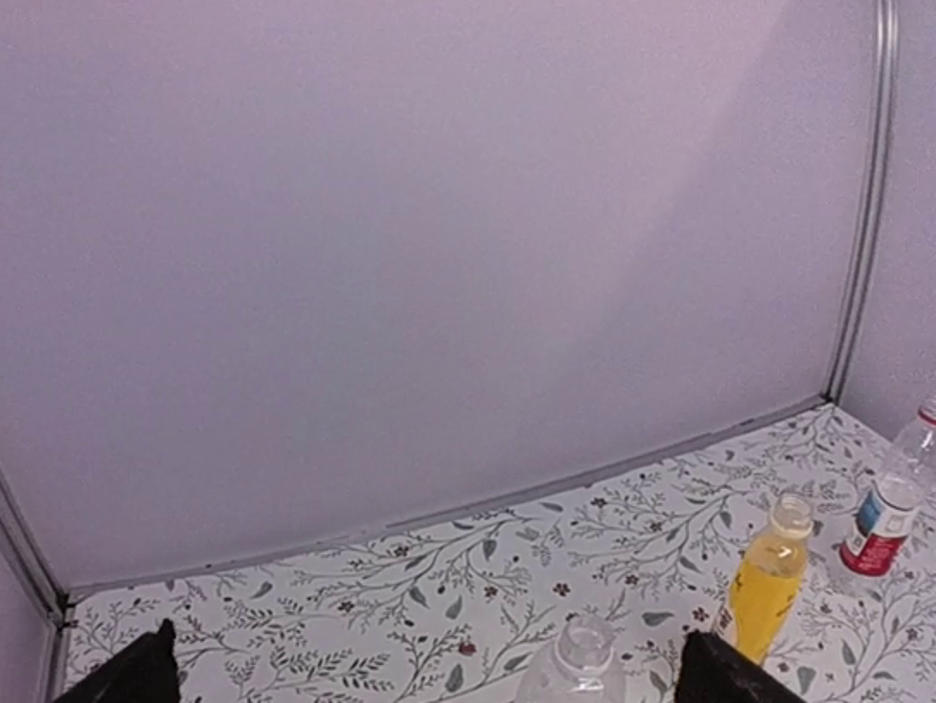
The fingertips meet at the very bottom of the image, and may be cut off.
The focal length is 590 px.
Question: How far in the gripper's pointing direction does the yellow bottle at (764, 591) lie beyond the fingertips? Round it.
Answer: For the fingertips to be even with the yellow bottle at (764, 591), the arm must advance 17 centimetres.

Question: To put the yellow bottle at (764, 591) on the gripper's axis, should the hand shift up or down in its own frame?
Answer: In the gripper frame, the vertical direction toward the yellow bottle at (764, 591) is down.

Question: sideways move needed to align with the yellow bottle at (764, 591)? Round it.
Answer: Compared with the fingertips, the yellow bottle at (764, 591) sits off to the side by 22 centimetres right.

